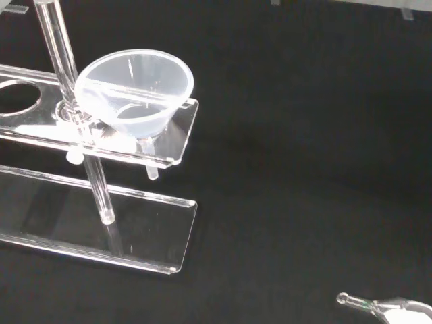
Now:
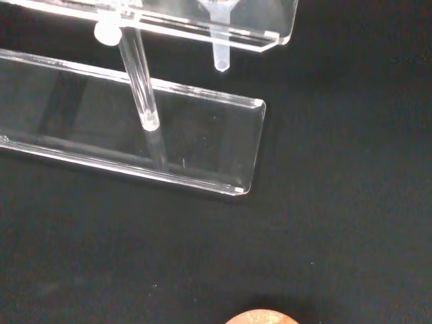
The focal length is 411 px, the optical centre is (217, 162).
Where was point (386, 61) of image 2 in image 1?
[288, 173]
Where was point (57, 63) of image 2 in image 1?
[40, 175]
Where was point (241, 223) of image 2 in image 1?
[173, 295]
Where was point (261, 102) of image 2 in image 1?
[194, 202]
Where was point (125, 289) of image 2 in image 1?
out of view
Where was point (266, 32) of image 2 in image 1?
[167, 158]
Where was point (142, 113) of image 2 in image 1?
[101, 211]
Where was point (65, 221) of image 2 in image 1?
[35, 295]
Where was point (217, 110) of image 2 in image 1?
[160, 208]
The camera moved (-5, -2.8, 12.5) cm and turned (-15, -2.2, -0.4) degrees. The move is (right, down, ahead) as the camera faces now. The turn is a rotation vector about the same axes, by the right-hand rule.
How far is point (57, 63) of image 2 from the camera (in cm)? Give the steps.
In image 1: (40, 175)
Lens distortion: small
Corrected for the turn = (40, 175) rotated by (15, 2.2, 0.4) degrees = (54, 65)
Disparity in x = 54 - 57 = -3 px, too small to triangulate
Depth by eye ~ 40.2 cm
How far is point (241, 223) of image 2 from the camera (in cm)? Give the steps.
In image 1: (173, 295)
Lens distortion: small
Corrected for the turn = (173, 295) rotated by (15, 2.2, 0.4) degrees = (190, 183)
Disparity in x = 190 - 241 = -51 px
Pixels from centre = 190 - 217 = -27 px
Depth = (focal length * move right - pixels from centre * move ahead) / disparity = (411 * (-5) - (-27) * 12.5) / (-51) = (-2055 - (-337.5)) / (-51) = -1717.5 / (-51) = 33.7 cm
